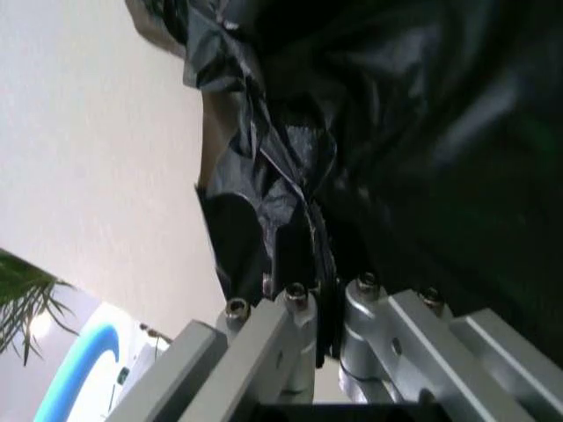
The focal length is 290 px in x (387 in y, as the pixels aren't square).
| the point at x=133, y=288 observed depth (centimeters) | 55 |
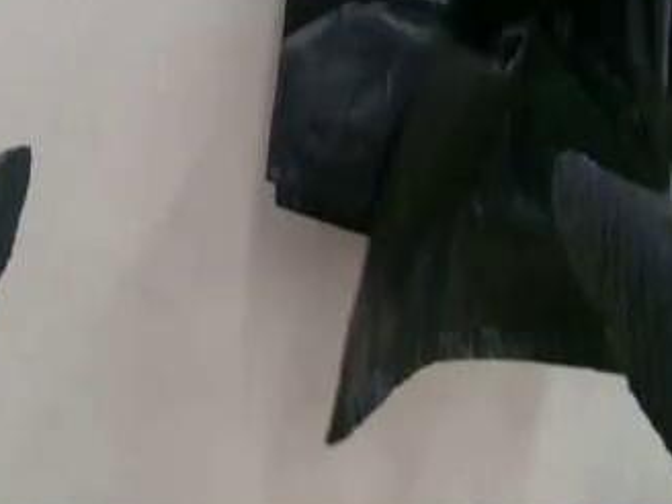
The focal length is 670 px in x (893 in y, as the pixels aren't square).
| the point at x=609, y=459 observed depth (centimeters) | 83 |
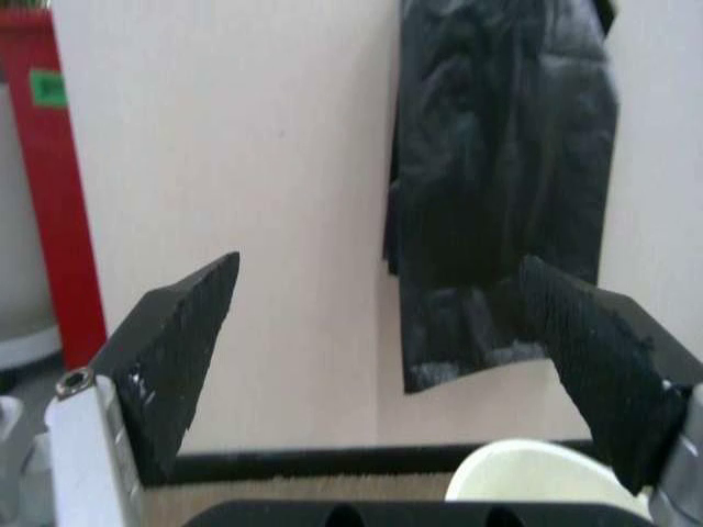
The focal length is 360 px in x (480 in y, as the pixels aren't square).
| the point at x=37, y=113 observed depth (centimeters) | 58 |
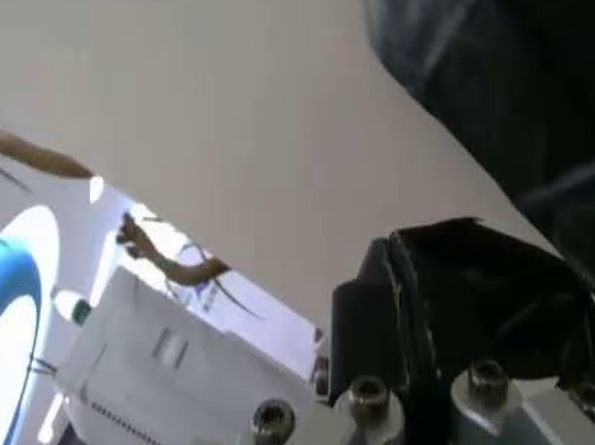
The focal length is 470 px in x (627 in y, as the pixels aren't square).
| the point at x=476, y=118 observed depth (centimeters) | 37 |
